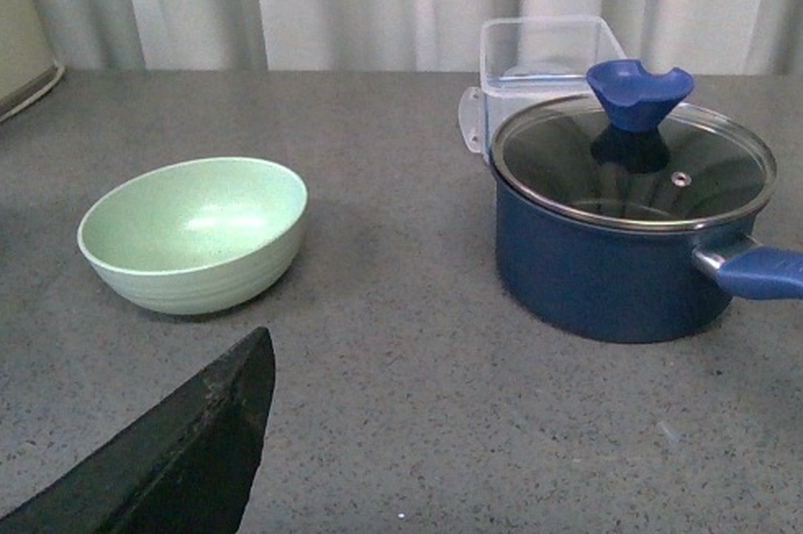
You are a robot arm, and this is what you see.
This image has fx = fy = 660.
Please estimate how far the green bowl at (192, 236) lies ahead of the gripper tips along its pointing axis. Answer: 307 millimeters forward.
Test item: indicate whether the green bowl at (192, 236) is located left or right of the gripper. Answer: Left for the green bowl at (192, 236).
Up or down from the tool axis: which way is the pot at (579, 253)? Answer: Shift down.
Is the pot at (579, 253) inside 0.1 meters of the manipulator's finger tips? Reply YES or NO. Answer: NO.
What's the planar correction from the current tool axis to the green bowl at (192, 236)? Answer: Move 209 millimeters left and 183 millimeters down.
